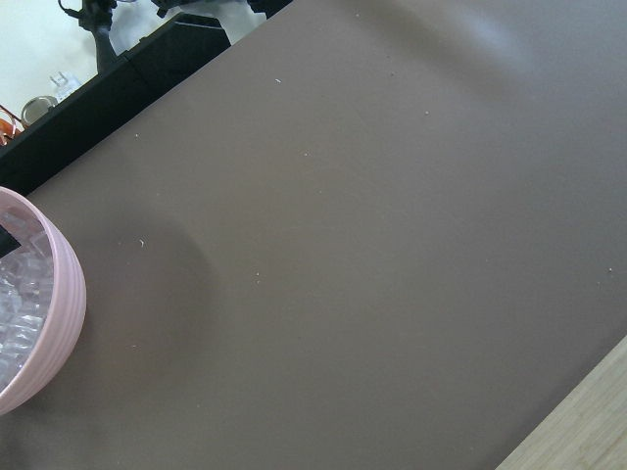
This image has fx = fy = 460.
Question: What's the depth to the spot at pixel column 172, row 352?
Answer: The distance from the camera to the spot at pixel column 172, row 352 is 15.8 inches.

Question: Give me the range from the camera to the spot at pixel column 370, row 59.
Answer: From the lens, the spot at pixel column 370, row 59 is about 18.6 inches away.

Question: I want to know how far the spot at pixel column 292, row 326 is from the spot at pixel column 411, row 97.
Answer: Straight-line distance, the spot at pixel column 292, row 326 to the spot at pixel column 411, row 97: 9.9 inches.

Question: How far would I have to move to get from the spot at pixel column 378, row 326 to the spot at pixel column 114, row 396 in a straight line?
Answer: The spot at pixel column 378, row 326 and the spot at pixel column 114, row 396 are 9.3 inches apart.

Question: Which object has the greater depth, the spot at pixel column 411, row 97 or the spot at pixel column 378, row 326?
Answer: Looking at the spot at pixel column 411, row 97 and the spot at pixel column 378, row 326, the one further back is the spot at pixel column 411, row 97.

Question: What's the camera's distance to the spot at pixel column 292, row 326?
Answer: The distance between the lens and the spot at pixel column 292, row 326 is 15.5 inches.

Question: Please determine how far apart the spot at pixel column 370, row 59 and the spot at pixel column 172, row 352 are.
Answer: Straight-line distance, the spot at pixel column 370, row 59 to the spot at pixel column 172, row 352: 13.7 inches.

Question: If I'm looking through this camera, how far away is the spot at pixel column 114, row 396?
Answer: Seen from the camera, the spot at pixel column 114, row 396 lies at a depth of 15.6 inches.

